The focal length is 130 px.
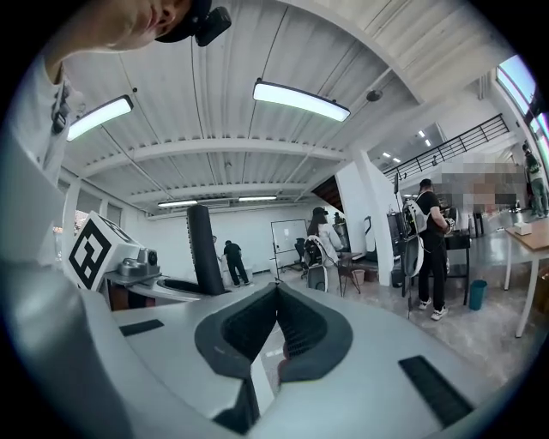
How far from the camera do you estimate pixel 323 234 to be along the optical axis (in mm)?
1703

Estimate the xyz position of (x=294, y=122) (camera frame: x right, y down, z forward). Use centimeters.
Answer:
(26.5, -153.0, 169.1)

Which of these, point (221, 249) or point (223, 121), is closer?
point (223, 121)

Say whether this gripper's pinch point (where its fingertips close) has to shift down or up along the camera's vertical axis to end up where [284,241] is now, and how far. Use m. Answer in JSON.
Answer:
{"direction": "down", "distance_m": 0.517}

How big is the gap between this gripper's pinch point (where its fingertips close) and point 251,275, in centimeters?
430.1

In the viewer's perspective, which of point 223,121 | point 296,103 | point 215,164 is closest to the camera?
point 296,103

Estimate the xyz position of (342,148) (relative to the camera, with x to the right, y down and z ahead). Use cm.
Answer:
(143.7, -161.0, 245.6)

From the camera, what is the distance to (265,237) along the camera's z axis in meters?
4.905

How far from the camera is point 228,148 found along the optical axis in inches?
71.21

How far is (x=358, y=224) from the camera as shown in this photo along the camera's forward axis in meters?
2.918

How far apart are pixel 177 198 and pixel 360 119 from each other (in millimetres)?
4945

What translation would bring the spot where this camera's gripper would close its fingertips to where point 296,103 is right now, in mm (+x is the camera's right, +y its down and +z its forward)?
(209, -1314, 979)

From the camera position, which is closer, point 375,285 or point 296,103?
point 296,103

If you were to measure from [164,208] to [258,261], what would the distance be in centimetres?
413.1

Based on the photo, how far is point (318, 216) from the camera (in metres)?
1.837

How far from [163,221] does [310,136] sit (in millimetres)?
5376

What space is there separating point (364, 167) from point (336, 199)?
7.291 ft

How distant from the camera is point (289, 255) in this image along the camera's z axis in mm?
5072

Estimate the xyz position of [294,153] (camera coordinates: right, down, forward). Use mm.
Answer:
(317, -1265, 2206)

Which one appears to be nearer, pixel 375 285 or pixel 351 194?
pixel 375 285

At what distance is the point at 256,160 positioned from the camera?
2579 millimetres

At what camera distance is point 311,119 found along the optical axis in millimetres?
1656

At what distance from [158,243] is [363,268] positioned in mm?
6275

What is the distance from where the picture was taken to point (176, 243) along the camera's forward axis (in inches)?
155.06

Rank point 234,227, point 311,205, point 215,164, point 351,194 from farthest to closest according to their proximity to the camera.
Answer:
point 311,205 > point 234,227 > point 351,194 > point 215,164

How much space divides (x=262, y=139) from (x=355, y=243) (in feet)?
10.075

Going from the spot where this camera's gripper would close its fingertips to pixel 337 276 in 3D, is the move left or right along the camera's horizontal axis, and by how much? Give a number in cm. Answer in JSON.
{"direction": "right", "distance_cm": 85.8}
